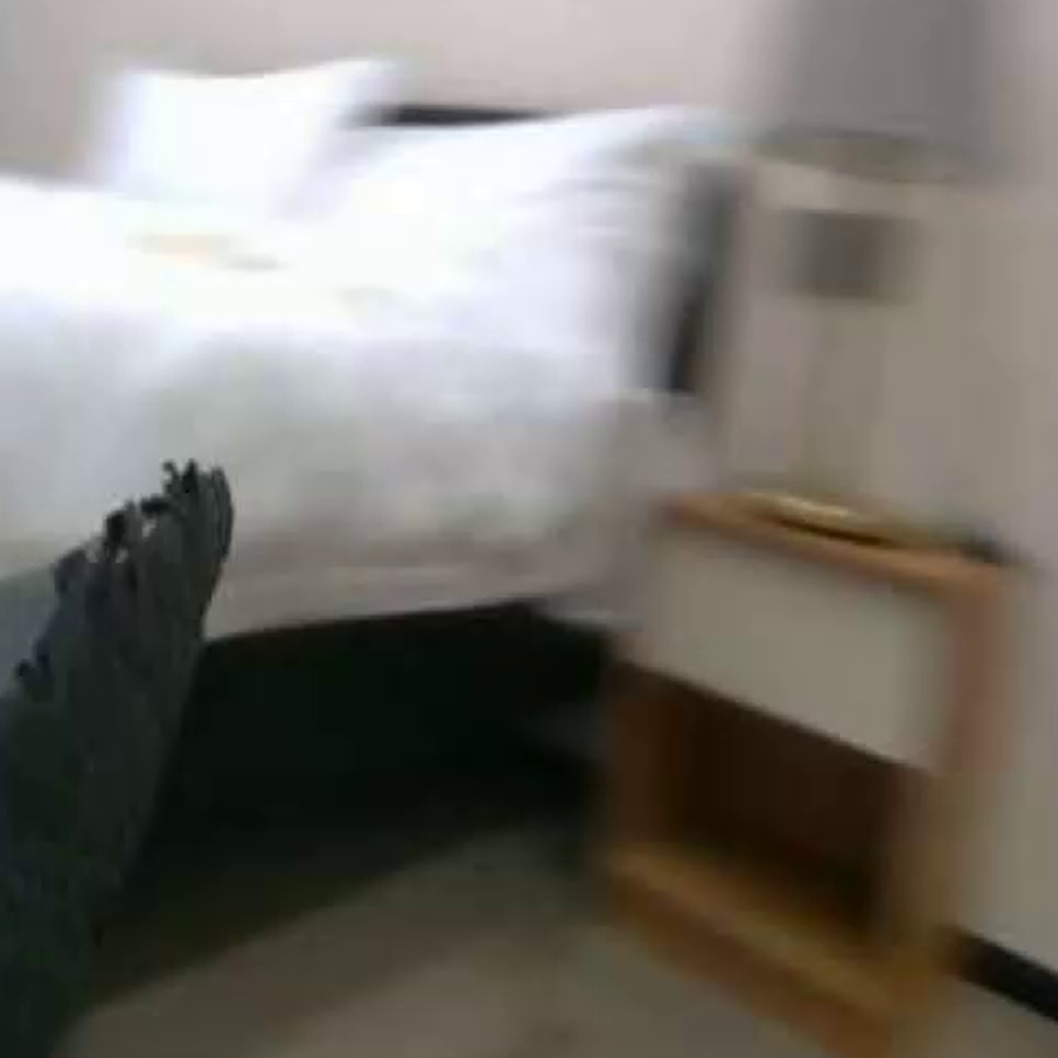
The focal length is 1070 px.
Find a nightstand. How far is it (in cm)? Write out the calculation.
Location: (808, 681)
Edge pixels: (612, 742), (969, 814)
Span in the image = √((969 − 612)² + (814 − 742)²) = 364 px
Physical span ≈ 46.1 cm
Depth = focal length × physical span / span in the image = 1070 × 46.1 / 364 = 135.5 cm
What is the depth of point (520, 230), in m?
1.535
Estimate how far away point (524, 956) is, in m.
1.312
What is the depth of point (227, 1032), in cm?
109.5
